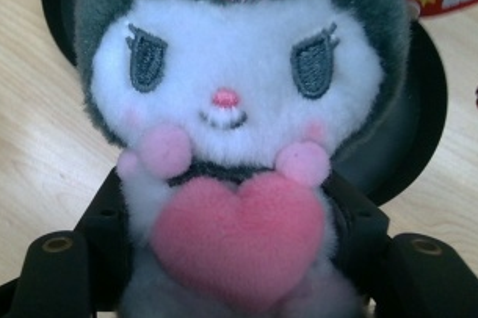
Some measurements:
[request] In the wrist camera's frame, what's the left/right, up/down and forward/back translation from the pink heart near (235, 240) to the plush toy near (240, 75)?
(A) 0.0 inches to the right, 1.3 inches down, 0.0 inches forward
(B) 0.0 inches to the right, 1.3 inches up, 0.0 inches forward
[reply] B
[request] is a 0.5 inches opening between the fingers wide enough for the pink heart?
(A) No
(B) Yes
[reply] A
